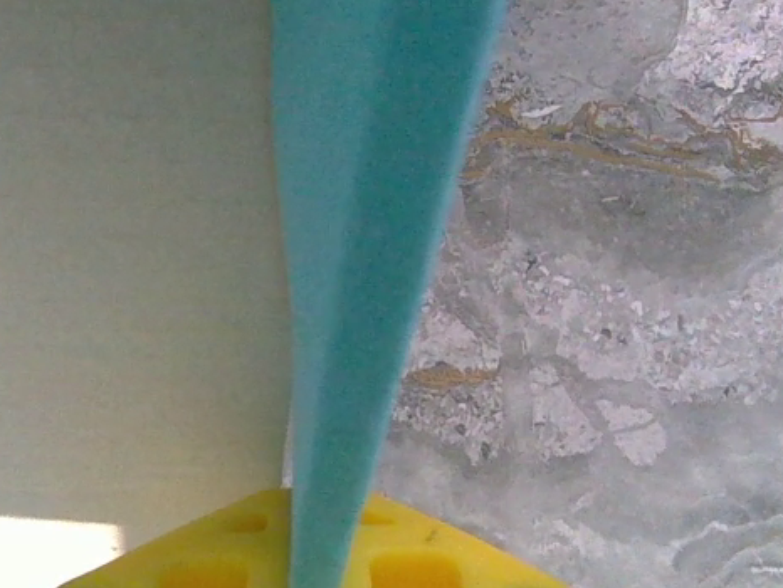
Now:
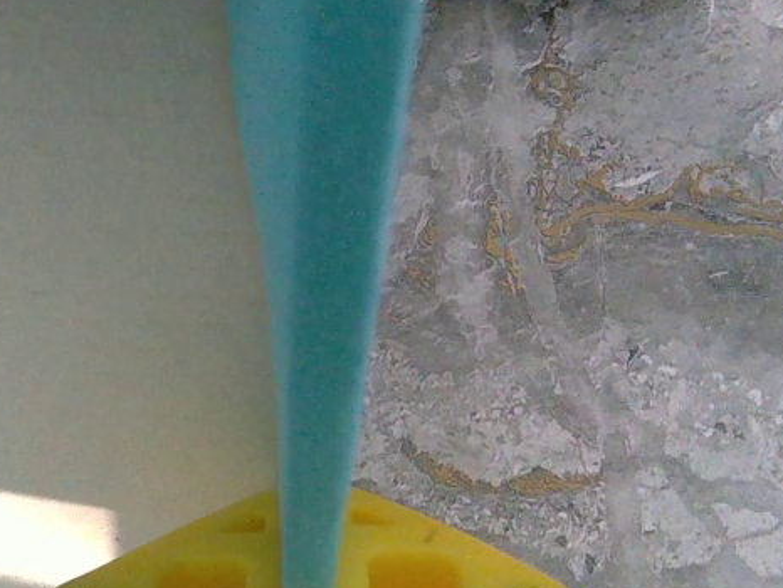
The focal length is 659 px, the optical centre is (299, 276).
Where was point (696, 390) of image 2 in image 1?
[586, 299]
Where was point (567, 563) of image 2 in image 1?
[464, 449]
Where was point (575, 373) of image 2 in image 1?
[479, 279]
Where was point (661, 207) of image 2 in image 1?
[561, 137]
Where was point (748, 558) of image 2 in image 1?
[625, 449]
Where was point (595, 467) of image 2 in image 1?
[494, 364]
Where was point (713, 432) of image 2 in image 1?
[599, 337]
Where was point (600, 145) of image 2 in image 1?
[510, 78]
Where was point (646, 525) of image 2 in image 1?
[537, 417]
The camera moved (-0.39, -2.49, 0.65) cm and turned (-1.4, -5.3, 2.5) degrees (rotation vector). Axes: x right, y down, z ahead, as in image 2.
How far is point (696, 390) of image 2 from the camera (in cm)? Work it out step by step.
Match in image 1: (586, 299)
Lens distortion: small
Corrected for the turn = (586, 299) rotated by (1.4, 5.3, -2.5) degrees = (662, 269)
Disparity in y = 269 − 390 = -121 px
Pixels from centre = 269 − 276 = -7 px
Depth = (focal length × move down − pixels from centre × move ahead) ÷ disparity = (659 × (-2.49) − (-7) × 0.65) ÷ (-121) = (-1640.91 − (-4.55)) ÷ (-121) = -1636.36 ÷ (-121) = 13.5 cm
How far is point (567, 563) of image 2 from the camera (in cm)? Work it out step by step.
Match in image 1: (464, 449)
Lens distortion: small
Corrected for the turn = (464, 449) rotated by (1.4, 5.3, -2.5) degrees = (537, 428)
Disparity in y = 428 − 563 = -135 px
Pixels from centre = 428 − 276 = 152 px
Depth = (focal length × move down − pixels from centre × move ahead) ÷ disparity = (659 × (-2.49) − 152 × 0.65) ÷ (-135) = (-1640.91 − 98.8) ÷ (-135) = -1739.71 ÷ (-135) = 12.9 cm
